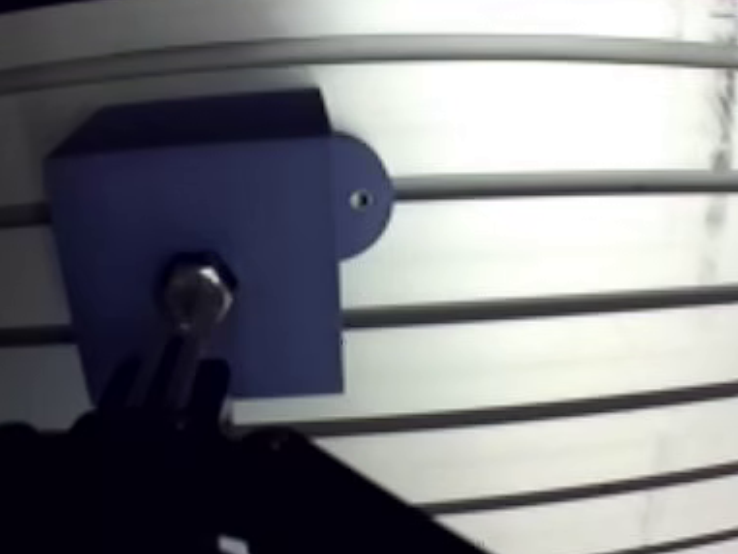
Query: I'd like the distance from the camera to pixel (171, 171). (Unit: mm) A rough figure will do.
Result: 178 millimetres
Query: Quick one: pixel (574, 12) or pixel (82, 190), which is farther out from the camera?
Result: pixel (574, 12)
Query: Depth ordering question: pixel (632, 293) in front of pixel (370, 194) relative to the camera?
Result: no
Query: I need to know: is pixel (378, 370) over 390 millimetres from the camera?
Result: no
Query: What is the distance between the camera and pixel (630, 372), in mm? A rough figure will do.
Result: 304 millimetres
